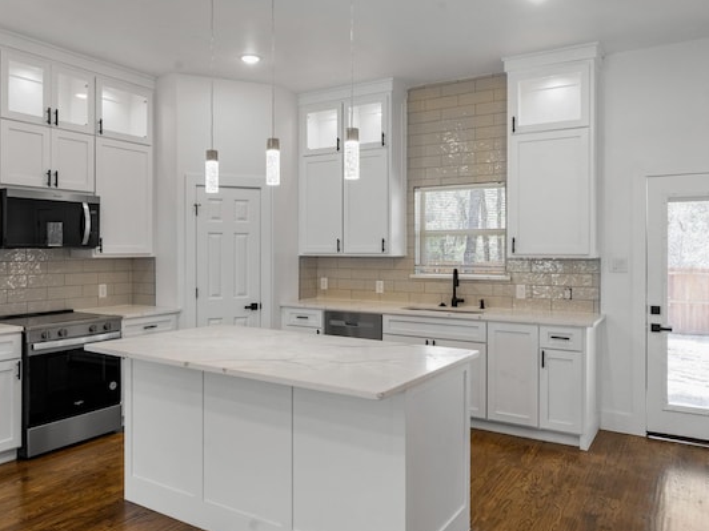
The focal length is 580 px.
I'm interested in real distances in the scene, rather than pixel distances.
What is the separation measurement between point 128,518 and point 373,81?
13.0ft

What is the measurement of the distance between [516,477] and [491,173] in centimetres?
255

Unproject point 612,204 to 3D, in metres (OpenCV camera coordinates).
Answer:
(2.01, -0.48, 4.62)

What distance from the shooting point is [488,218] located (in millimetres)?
5143

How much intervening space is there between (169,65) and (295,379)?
3.44 m

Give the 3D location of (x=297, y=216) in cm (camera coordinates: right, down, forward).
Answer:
(-56, -48, 564)

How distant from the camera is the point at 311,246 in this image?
560 centimetres

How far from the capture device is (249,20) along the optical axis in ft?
12.6

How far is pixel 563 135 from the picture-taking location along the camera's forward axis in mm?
4483

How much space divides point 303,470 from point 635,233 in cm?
327

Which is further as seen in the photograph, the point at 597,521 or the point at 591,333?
the point at 591,333

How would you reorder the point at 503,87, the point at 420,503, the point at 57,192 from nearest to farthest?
the point at 420,503, the point at 57,192, the point at 503,87

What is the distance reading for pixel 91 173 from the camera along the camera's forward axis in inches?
177

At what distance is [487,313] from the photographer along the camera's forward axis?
15.4 ft

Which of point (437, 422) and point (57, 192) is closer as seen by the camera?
point (437, 422)

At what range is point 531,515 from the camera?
3157mm

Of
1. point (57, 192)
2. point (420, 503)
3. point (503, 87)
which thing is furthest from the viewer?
point (503, 87)

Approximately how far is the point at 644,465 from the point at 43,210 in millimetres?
4504

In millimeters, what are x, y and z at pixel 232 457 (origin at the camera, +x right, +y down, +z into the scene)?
(-600, 943, 2835)

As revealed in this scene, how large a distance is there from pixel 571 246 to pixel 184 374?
3.02m

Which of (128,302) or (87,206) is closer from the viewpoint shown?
(87,206)

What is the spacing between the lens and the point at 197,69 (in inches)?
190

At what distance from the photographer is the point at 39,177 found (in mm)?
4135
